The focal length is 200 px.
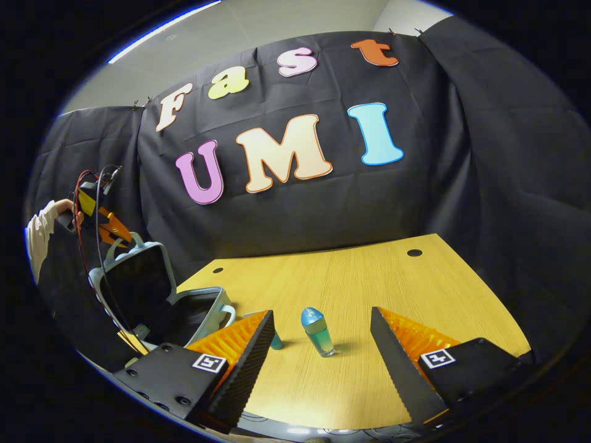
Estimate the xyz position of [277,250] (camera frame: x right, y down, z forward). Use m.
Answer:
(-0.084, 0.151, 0.921)

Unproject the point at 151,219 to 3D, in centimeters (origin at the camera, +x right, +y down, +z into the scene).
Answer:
(-100.6, -2.6, 110.0)

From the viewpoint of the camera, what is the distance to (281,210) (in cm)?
85.2

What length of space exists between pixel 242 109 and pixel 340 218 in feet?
2.576

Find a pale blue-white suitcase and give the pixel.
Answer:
(133, 286)

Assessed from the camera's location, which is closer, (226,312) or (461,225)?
(226,312)

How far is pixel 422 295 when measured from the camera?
0.397 m

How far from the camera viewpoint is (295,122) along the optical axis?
77.6cm

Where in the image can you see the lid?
[172, 256]

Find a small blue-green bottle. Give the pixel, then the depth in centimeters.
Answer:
(319,335), 28.1 centimeters

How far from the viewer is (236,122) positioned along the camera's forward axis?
2.768ft

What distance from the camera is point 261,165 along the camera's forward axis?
83.4cm

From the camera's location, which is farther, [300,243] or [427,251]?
[300,243]

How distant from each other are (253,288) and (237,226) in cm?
38.5

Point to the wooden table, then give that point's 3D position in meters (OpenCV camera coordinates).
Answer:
(357,277), at (0.193, 0.199, 0.579)

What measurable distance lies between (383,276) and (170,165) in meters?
1.254

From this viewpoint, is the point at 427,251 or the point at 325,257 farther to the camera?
the point at 325,257

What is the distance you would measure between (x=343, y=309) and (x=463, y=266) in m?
0.400

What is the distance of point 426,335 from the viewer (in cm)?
8.2

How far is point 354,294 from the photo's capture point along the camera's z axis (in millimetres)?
499

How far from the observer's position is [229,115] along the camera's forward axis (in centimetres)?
85.0
